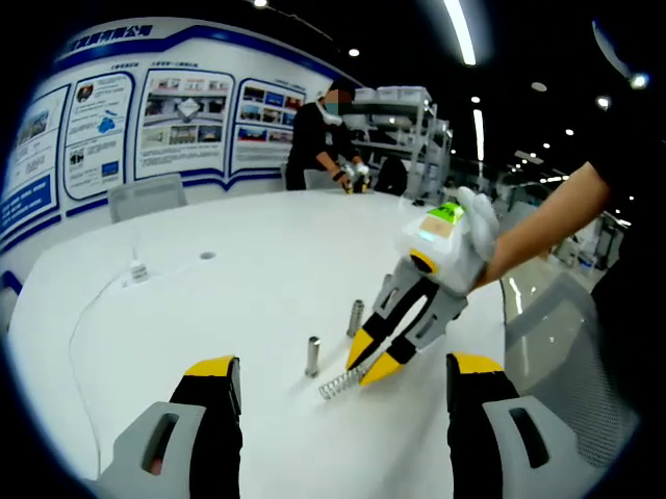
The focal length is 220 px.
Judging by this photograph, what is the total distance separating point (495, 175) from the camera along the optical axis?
3785mm

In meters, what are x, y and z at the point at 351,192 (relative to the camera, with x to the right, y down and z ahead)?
(0.084, -0.426, 1.463)

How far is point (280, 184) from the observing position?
2582mm

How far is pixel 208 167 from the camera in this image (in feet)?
5.801

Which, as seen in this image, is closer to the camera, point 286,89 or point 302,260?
point 302,260

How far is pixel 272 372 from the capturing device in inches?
8.62

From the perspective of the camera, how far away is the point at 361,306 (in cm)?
27.2

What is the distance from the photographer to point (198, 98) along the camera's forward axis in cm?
132.9

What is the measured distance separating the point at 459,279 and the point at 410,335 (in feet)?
0.232

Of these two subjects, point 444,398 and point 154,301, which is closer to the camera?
point 444,398

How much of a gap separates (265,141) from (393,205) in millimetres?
1753

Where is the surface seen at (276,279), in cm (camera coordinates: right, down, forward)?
(-11.7, 4.5, 40.0)

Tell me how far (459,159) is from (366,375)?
5196 mm

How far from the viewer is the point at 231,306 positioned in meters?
0.310

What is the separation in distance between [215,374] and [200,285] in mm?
325

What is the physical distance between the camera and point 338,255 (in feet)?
1.742

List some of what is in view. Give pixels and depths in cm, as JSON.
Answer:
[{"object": "distant bench", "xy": [393, 136], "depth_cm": 221.0}, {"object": "spring", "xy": [342, 383], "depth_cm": 21.6}]
